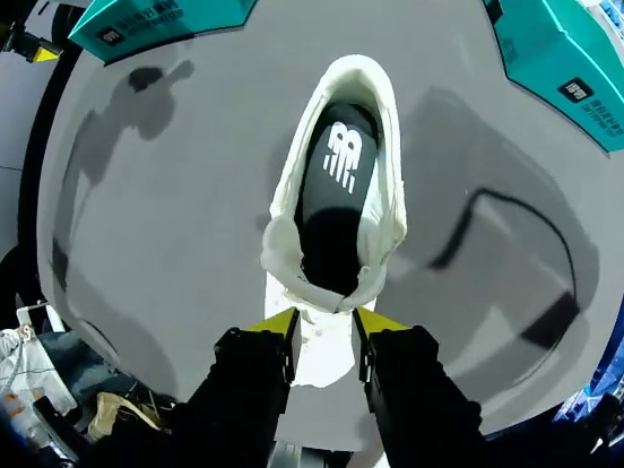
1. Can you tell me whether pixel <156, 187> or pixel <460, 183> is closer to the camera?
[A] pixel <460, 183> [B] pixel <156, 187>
A
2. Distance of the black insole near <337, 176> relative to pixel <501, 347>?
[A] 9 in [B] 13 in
B
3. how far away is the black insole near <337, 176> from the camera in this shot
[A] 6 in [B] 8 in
B
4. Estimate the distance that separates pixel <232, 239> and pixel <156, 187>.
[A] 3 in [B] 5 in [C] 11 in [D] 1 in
B
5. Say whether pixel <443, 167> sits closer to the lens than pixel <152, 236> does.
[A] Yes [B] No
A
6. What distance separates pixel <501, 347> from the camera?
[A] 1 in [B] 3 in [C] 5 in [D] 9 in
D
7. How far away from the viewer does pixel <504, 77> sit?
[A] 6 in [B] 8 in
B
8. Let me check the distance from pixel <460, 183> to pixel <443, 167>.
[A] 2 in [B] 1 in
B
